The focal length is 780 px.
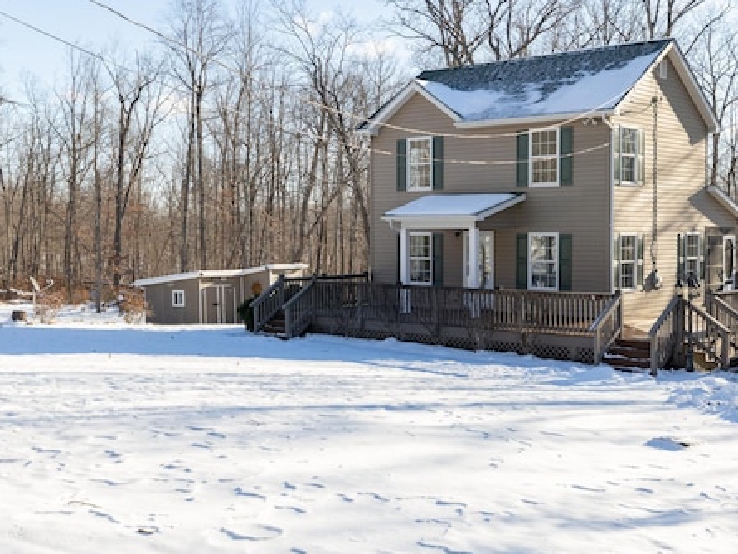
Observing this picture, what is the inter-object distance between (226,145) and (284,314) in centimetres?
2849

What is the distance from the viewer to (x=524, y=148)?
20.8 meters

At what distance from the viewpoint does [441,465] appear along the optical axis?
24.6ft

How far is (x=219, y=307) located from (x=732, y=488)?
2688 cm

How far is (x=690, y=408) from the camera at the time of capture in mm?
11423

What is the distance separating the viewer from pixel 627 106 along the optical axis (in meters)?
20.1

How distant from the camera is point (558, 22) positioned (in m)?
39.3

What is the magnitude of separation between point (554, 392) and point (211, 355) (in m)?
7.34

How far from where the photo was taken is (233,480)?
265 inches

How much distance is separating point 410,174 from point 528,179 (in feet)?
13.1

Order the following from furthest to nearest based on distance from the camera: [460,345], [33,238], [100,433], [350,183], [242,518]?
[33,238] > [350,183] > [460,345] > [100,433] > [242,518]

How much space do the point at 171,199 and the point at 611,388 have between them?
165 feet

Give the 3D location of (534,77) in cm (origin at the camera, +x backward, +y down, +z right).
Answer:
(-2238, -581, 482)

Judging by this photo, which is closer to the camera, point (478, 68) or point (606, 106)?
point (606, 106)

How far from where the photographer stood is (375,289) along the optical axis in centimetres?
1997

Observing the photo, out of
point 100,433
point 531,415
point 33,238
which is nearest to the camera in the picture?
point 100,433

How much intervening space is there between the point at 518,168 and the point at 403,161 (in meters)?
3.92

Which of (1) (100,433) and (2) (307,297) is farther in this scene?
(2) (307,297)

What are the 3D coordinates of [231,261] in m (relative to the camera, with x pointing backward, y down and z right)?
(-46.99, -0.94, -8.13)

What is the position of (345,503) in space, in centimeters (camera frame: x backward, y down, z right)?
(-617, 178, -18)

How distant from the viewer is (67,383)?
36.9ft

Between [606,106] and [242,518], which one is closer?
[242,518]

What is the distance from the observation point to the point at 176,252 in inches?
2399
